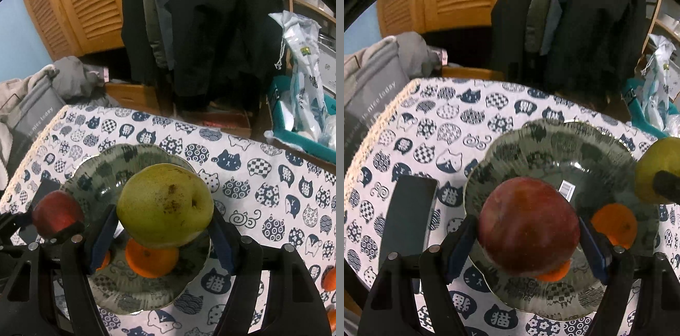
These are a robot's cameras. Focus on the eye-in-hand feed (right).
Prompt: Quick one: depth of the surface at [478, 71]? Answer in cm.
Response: I'd estimate 58.4 cm.

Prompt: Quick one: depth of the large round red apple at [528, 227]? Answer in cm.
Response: I'd estimate 7.6 cm.

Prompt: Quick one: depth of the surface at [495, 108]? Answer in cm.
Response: I'd estimate 26.3 cm.

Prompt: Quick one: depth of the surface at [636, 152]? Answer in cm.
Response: I'd estimate 23.3 cm.

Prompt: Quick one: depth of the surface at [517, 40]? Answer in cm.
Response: I'd estimate 35.5 cm.

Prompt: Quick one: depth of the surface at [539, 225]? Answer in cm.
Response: I'd estimate 7.7 cm.

